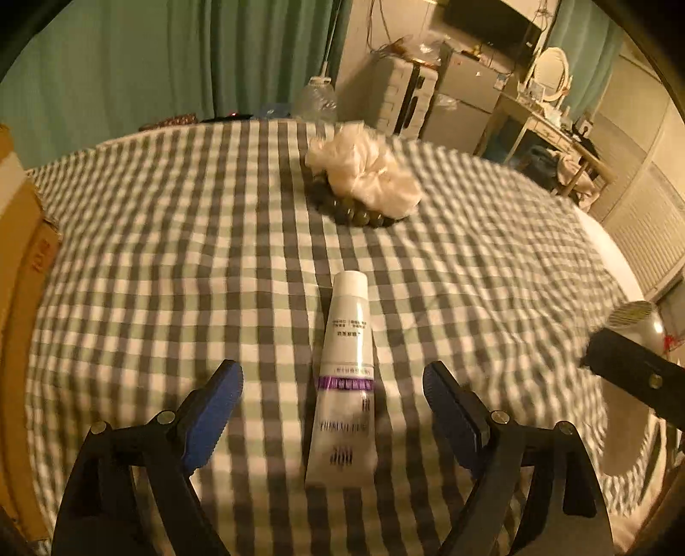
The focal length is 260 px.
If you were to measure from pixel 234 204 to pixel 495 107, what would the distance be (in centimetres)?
181.1

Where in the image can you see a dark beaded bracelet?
(351,211)

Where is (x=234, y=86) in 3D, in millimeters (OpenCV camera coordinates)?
(-636, -1317, 1219)

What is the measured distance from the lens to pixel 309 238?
0.551ft

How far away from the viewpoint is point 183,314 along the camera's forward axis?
129 mm

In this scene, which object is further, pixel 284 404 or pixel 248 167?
pixel 248 167

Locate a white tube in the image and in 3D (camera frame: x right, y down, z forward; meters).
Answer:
(344,377), at (0.005, 0.040, 0.119)

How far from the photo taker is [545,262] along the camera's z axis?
204 millimetres

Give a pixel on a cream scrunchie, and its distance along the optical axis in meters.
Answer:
[364,170], 0.176 meters

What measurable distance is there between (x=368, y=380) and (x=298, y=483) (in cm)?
6.1

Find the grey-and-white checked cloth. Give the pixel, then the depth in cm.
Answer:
[171, 256], 14.5 cm

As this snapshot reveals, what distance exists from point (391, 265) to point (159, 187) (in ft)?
0.648

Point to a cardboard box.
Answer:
(21, 256)

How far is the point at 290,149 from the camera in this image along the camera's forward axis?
0.715 ft

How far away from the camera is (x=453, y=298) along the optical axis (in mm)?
160

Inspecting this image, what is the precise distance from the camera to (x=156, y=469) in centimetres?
4.7

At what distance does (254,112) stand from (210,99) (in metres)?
0.325

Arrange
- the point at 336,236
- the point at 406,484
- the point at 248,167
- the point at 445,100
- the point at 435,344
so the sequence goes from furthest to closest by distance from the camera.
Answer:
the point at 445,100, the point at 248,167, the point at 336,236, the point at 435,344, the point at 406,484

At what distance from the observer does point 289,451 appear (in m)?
0.105

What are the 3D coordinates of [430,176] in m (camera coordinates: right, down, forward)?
(0.096, -0.114, 0.232)

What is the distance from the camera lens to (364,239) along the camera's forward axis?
17.5 centimetres

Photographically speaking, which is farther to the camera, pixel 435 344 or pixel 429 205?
pixel 429 205
